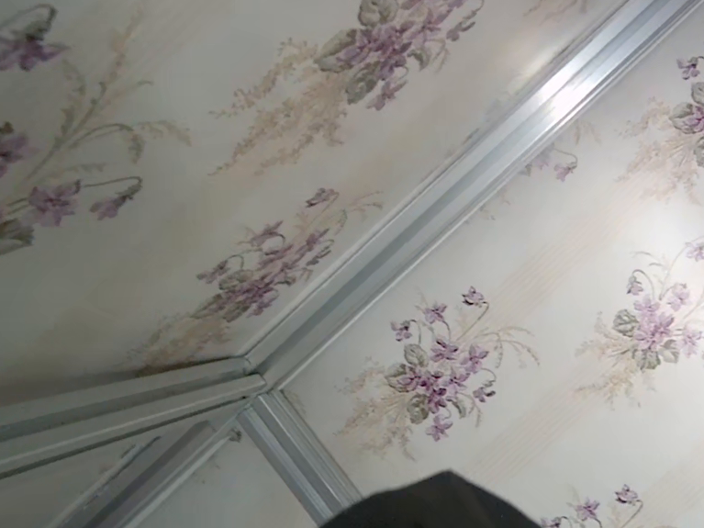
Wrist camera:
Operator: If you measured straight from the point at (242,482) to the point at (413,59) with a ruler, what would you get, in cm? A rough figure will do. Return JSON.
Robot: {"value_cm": 46}
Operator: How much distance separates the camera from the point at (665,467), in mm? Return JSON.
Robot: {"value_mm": 523}
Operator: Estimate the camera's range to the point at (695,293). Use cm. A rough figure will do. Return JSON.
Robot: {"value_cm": 52}
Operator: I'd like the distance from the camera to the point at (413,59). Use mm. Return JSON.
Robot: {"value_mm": 363}
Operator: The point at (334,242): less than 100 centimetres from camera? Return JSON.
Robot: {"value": true}
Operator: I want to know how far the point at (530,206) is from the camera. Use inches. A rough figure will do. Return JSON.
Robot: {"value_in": 23}
